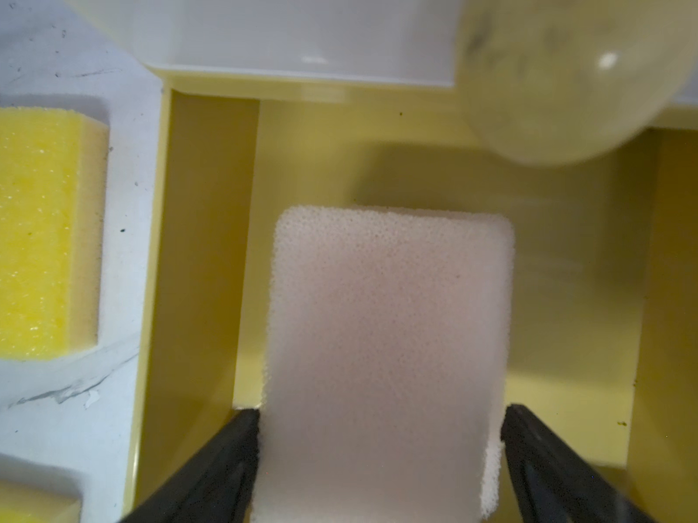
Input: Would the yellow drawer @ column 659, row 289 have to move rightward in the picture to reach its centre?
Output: no
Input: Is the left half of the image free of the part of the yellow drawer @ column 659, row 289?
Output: yes
